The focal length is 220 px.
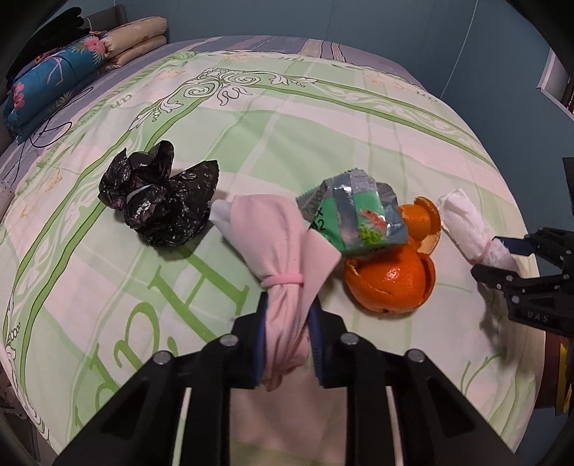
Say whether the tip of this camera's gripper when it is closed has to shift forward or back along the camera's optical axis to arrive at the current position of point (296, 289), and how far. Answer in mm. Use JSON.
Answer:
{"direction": "back", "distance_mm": 22}

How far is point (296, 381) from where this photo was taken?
0.373 ft

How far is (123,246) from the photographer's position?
149mm

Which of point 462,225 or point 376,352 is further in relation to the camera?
point 462,225

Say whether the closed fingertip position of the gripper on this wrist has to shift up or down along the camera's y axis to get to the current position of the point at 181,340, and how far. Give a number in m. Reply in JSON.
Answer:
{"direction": "down", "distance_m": 0.026}

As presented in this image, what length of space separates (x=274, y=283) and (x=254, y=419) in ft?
0.29

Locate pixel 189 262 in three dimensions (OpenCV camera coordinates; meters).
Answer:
(-0.071, 0.014, 0.149)

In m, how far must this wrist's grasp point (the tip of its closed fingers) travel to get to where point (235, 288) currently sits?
0.04

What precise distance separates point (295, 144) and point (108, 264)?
219 mm

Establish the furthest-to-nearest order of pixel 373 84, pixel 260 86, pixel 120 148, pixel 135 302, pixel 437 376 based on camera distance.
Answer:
pixel 373 84 > pixel 260 86 > pixel 120 148 > pixel 135 302 > pixel 437 376

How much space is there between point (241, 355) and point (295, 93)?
1.203 ft

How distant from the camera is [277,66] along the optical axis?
37.3 cm

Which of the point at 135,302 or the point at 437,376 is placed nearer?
the point at 437,376

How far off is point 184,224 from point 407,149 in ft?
0.93

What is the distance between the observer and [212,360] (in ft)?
0.21

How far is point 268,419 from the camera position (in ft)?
0.33

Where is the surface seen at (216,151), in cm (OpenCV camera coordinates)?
(-7.5, -9.8, 21.2)

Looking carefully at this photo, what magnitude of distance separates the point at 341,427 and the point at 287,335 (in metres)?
0.08

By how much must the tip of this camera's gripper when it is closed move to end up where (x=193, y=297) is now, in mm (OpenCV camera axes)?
(-62, 1, 4)

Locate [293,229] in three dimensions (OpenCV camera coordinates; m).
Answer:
(0.003, -0.008, 0.120)

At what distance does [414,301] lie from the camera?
0.12 metres

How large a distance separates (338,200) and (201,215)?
0.10m

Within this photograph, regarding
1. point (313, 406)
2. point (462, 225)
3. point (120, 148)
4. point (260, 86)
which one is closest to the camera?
point (313, 406)

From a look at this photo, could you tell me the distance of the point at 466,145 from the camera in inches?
10.72

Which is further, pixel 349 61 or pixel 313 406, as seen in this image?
pixel 349 61

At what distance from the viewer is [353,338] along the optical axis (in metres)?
0.08

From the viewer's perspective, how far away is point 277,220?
0.12 m
